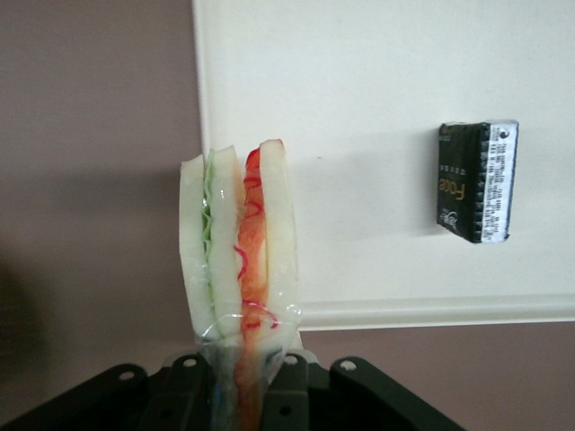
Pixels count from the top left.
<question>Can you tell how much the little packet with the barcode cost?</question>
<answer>No, I can't tell its price from what I see.</answer>
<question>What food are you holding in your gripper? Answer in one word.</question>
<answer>Sandwich</answer>
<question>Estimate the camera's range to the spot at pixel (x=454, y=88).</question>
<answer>24.8 cm.</answer>
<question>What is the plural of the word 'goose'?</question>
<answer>The plural of 'goose' is 'geese'.</answer>
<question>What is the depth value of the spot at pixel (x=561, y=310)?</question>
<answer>29.3 cm.</answer>
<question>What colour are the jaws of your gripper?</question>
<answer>My gripper's jaws are black.</answer>
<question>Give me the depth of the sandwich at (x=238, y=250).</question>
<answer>12.4 cm from the camera.</answer>
